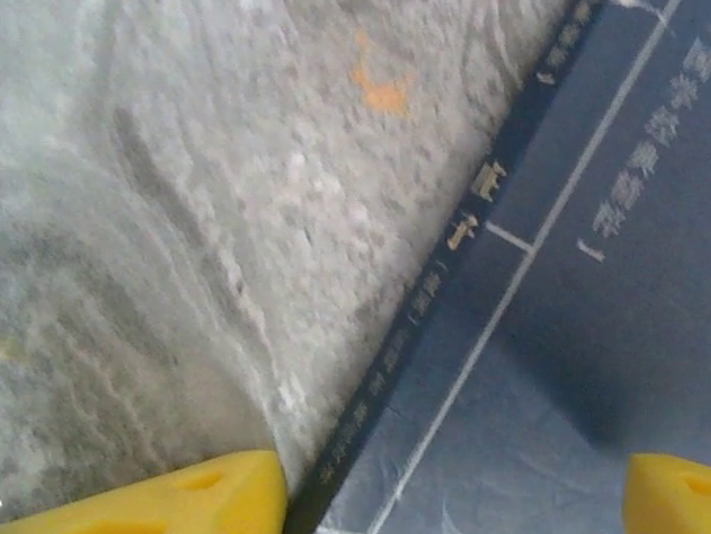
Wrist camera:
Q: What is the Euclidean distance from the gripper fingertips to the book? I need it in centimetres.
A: 5.1
